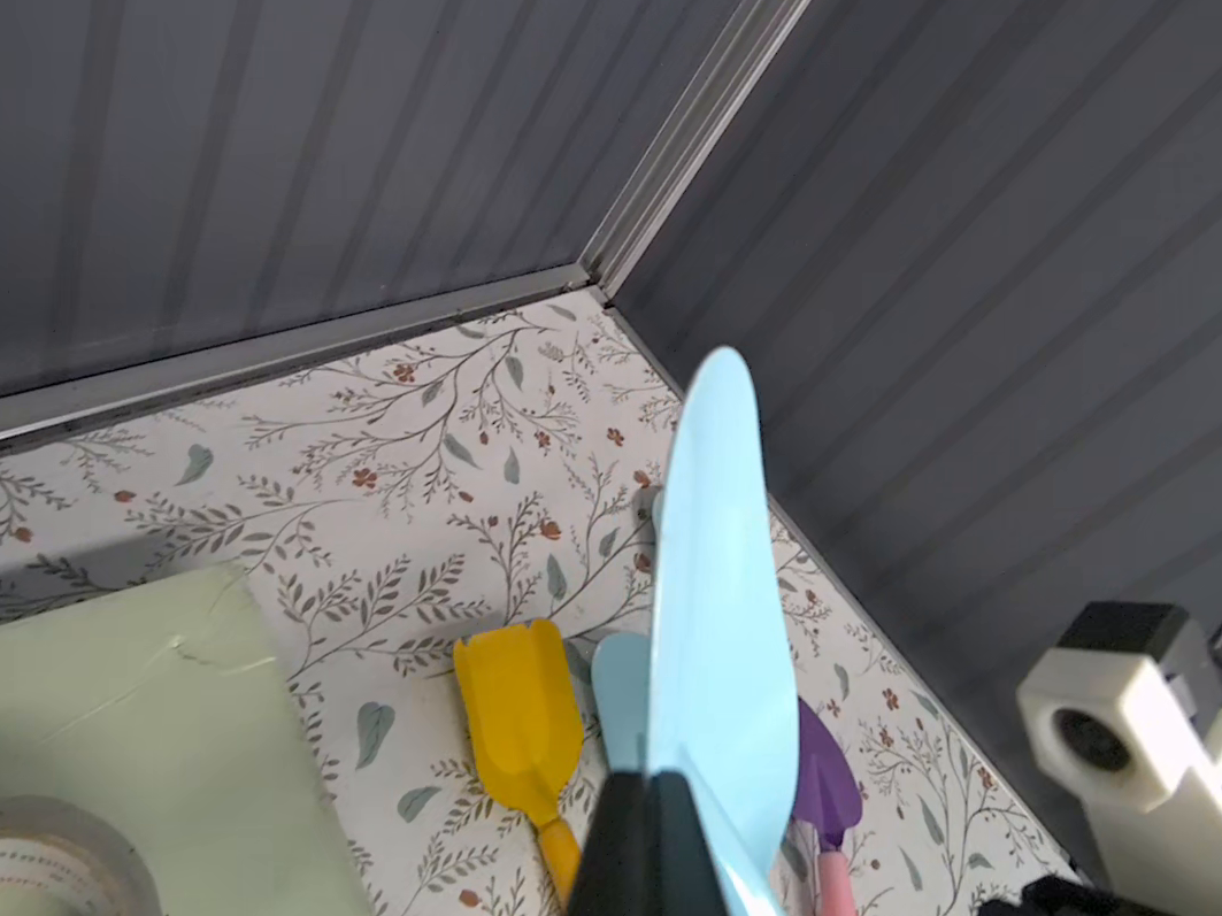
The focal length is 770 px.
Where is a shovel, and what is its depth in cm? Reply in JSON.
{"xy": [522, 710], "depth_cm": 41.9}
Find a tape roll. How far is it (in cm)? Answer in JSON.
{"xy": [32, 840], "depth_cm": 23.7}
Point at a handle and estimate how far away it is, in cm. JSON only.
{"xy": [553, 830], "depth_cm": 39.5}
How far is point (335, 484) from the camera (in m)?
0.47
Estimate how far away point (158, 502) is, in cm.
40.2
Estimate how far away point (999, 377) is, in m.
0.62
